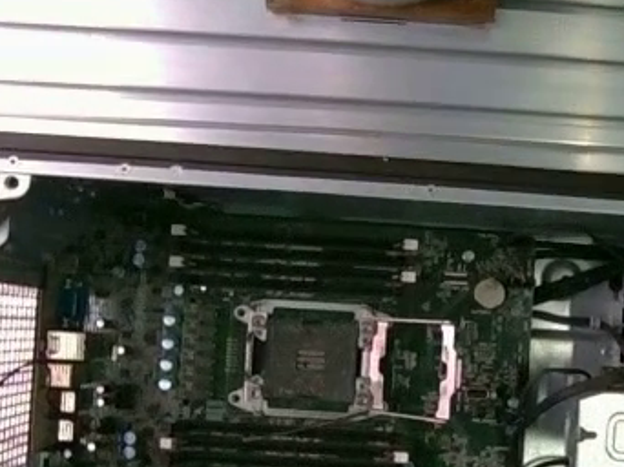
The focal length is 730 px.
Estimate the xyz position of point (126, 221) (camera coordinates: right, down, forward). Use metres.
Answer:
(-0.119, -0.007, 0.487)

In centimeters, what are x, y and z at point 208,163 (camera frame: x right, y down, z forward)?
(-4.6, -3.1, 33.7)

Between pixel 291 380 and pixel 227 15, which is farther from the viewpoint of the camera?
pixel 227 15

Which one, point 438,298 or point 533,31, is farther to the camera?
point 533,31

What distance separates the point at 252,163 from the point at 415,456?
0.235 meters

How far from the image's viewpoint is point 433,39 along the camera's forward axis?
52.0cm

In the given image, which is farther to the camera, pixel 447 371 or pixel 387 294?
pixel 387 294

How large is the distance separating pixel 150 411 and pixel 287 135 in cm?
20.7

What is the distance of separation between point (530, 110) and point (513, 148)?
30mm

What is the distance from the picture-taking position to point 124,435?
0.467m

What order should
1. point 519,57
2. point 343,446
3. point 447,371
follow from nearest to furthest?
point 447,371
point 343,446
point 519,57

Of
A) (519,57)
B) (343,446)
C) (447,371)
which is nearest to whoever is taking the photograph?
(447,371)

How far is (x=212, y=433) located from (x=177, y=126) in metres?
0.210

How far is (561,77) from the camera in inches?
20.15

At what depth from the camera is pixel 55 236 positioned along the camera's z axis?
0.427m

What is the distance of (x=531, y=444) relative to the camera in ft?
1.527

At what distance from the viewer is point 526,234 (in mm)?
471

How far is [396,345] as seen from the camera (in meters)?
0.470

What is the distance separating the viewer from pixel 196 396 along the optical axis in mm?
472

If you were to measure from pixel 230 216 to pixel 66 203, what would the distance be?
112 millimetres

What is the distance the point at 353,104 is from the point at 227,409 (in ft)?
0.738

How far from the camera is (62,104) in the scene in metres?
0.526

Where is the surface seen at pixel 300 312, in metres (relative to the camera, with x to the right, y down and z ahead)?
(-0.007, 0.052, 0.475)
